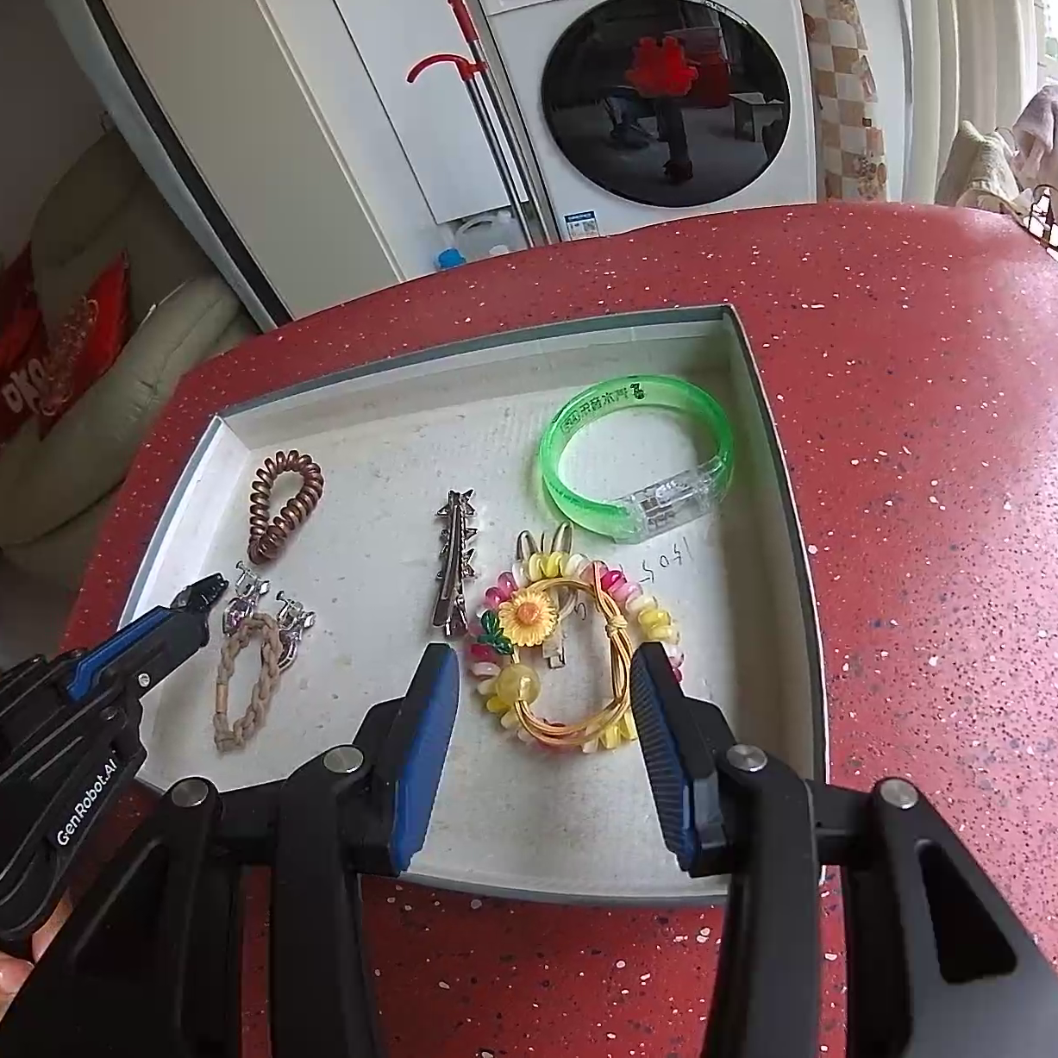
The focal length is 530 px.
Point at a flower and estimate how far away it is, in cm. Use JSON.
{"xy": [529, 616], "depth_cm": 16.3}
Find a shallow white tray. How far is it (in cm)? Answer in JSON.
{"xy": [529, 822], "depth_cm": 14.4}
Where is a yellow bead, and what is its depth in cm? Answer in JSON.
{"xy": [519, 682], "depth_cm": 15.3}
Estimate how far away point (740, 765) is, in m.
0.07
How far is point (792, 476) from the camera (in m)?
0.19
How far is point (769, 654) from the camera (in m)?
0.15
